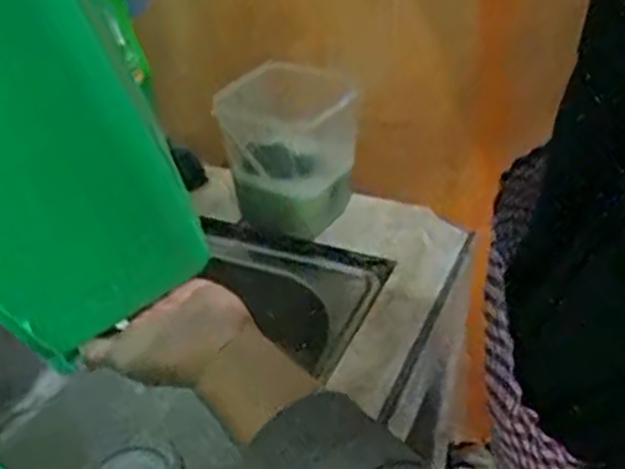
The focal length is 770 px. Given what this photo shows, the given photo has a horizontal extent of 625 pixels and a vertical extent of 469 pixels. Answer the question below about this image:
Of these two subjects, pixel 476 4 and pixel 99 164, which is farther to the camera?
pixel 476 4

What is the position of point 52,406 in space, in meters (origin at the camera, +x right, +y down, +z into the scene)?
(-0.286, 0.189, 0.849)

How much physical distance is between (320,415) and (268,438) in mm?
30

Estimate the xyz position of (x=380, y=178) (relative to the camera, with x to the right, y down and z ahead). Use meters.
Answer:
(0.094, -0.078, 1.077)

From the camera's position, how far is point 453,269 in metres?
0.806

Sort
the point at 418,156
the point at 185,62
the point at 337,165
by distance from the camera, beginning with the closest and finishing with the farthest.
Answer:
the point at 337,165 → the point at 185,62 → the point at 418,156

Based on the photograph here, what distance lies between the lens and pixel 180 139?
1061 mm

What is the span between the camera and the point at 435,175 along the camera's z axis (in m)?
1.113

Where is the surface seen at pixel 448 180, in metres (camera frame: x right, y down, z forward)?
(0.197, -0.078, 1.127)

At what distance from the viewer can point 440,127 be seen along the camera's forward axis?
1.083 metres

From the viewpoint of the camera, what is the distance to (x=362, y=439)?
1.275ft

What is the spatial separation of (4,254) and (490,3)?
0.679 metres

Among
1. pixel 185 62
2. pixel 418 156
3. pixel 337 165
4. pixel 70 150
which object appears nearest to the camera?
pixel 70 150

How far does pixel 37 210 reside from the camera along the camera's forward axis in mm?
743

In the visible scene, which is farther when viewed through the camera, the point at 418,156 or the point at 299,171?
the point at 418,156

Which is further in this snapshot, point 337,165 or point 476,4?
point 476,4

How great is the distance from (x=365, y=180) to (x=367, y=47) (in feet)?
0.623

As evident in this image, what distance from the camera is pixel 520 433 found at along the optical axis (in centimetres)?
24.6

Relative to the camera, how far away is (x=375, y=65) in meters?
0.975

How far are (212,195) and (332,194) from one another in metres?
0.178

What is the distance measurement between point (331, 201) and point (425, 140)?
284 millimetres

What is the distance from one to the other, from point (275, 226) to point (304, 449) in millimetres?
496

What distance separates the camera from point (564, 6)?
1.078 m
